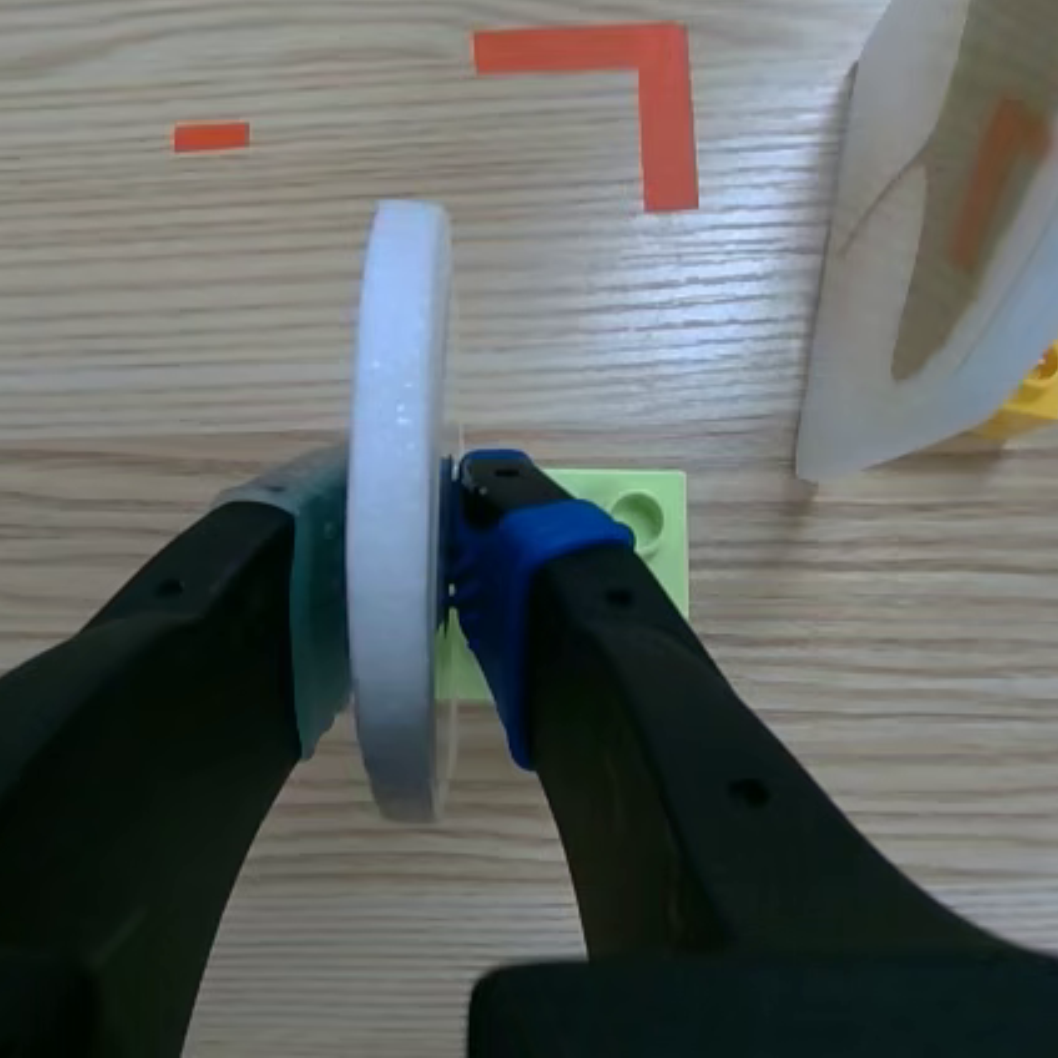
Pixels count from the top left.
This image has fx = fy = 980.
* **longest extent of the white disc (mm):** 61
